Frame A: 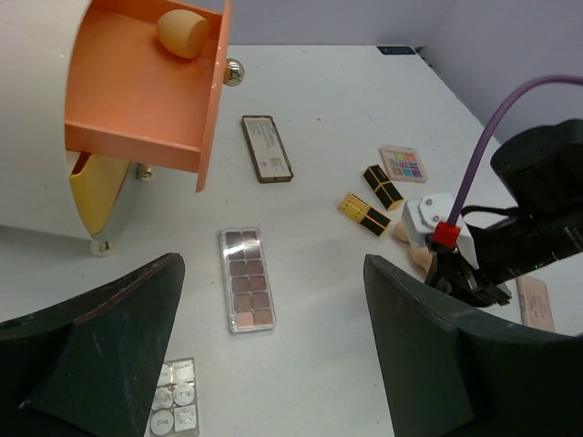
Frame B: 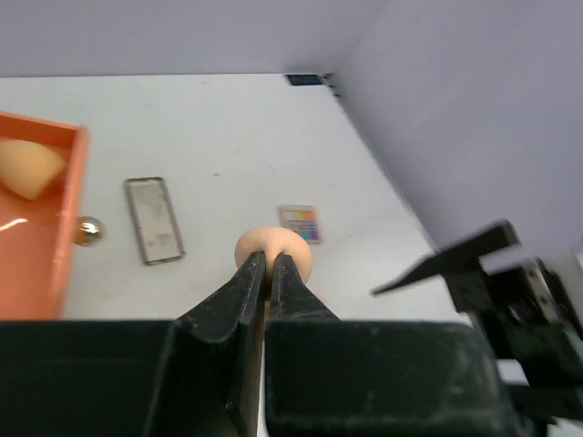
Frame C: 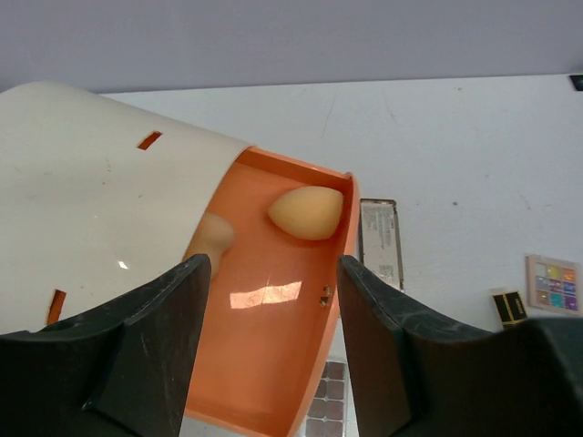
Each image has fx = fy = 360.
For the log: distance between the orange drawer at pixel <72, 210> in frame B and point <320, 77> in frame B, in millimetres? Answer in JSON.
{"answer_mm": 764}

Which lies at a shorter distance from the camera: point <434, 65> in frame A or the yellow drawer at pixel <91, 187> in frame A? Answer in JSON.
{"answer": "yellow drawer at pixel <91, 187> in frame A"}

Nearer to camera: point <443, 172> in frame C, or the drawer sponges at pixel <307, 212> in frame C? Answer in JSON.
{"answer": "drawer sponges at pixel <307, 212> in frame C"}

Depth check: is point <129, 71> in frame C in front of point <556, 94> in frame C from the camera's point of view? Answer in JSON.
{"answer": true}

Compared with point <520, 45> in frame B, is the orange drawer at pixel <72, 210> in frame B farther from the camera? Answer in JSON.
{"answer": false}

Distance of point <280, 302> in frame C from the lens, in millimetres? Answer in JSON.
{"answer_mm": 262}

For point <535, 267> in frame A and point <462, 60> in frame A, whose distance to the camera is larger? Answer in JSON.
{"answer": "point <462, 60> in frame A"}

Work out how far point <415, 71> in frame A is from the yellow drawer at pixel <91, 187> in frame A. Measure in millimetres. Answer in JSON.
{"answer_mm": 772}

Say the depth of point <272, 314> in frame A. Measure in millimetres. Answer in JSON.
{"answer_mm": 411}

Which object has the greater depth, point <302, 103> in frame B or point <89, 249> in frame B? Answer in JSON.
{"answer": "point <302, 103> in frame B"}

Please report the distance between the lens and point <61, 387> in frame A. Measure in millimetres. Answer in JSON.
{"answer_mm": 71}

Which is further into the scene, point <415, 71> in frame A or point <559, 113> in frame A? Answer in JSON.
{"answer": "point <415, 71> in frame A"}

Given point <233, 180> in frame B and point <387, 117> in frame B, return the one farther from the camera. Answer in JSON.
{"answer": "point <387, 117> in frame B"}

